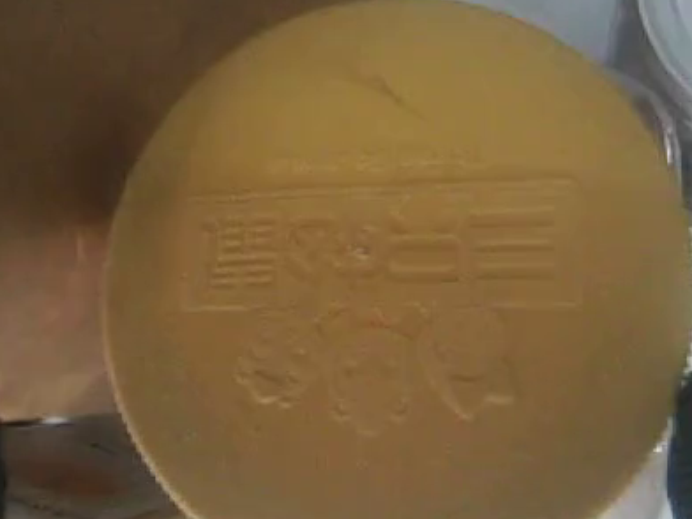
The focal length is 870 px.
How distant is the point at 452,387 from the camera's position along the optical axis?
11.4cm

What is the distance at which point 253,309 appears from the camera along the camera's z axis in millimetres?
122

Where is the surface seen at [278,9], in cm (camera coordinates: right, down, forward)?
(-1.7, -6.3, 21.5)

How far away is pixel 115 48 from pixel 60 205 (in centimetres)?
3.1

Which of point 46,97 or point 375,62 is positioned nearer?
point 375,62

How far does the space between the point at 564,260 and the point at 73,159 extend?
0.297ft

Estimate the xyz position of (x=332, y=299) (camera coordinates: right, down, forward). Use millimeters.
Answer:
(-2, 5, 120)

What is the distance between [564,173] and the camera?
0.116 metres

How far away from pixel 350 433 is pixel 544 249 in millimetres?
35

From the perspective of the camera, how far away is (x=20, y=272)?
153 millimetres

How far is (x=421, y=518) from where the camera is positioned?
0.368 ft

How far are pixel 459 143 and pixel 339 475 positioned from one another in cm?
4.7

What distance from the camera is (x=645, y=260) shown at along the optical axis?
0.372ft

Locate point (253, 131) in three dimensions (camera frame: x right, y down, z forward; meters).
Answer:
(-0.014, -0.019, 0.127)

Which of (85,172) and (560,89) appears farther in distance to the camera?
(85,172)

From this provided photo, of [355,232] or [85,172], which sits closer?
[355,232]

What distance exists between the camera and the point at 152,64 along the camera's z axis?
0.170 meters

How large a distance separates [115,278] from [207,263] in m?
0.015

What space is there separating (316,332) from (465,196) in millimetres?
27

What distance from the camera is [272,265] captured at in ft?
0.402

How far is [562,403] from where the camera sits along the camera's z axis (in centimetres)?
11.2
